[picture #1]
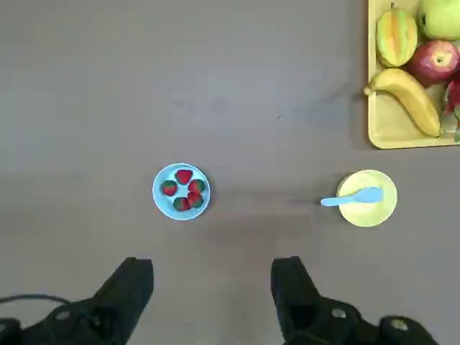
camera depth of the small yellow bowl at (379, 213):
57.6 cm
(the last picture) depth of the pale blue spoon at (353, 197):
56.3 cm
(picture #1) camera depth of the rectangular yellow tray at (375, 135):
56.0 cm
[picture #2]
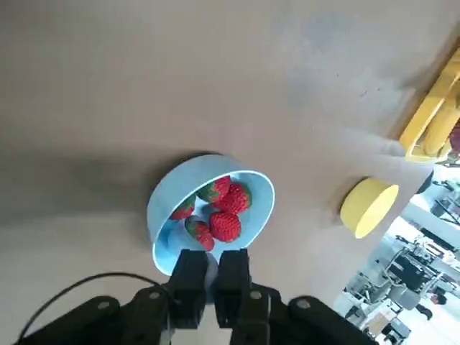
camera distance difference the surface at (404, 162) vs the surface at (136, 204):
35.7 cm
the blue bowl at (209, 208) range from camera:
26.6 cm
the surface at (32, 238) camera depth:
19.4 cm
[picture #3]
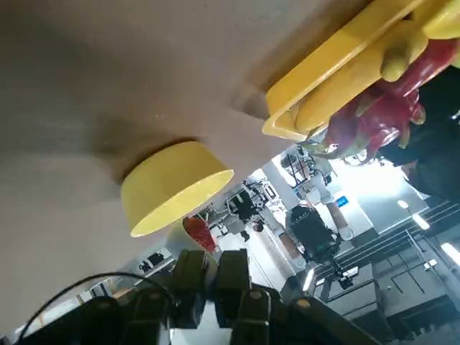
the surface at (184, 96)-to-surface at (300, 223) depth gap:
192.2 cm
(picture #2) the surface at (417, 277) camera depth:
495.8 cm
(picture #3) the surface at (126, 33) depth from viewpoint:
12.4 cm
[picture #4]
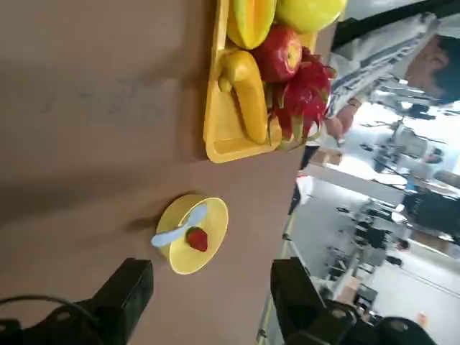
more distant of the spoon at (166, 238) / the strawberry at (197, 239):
the strawberry
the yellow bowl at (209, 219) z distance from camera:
44.5 cm
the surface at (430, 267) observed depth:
577.5 cm
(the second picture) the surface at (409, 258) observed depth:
513.4 cm
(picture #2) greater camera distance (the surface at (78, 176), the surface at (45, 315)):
the surface at (45, 315)
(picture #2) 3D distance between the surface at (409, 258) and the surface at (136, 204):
614.8 cm
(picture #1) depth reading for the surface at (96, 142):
60.9 cm
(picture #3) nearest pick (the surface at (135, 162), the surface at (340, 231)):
the surface at (135, 162)
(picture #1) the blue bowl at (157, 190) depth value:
58.1 cm
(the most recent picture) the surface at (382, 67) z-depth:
79.5 cm
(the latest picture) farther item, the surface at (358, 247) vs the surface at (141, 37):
the surface at (358, 247)
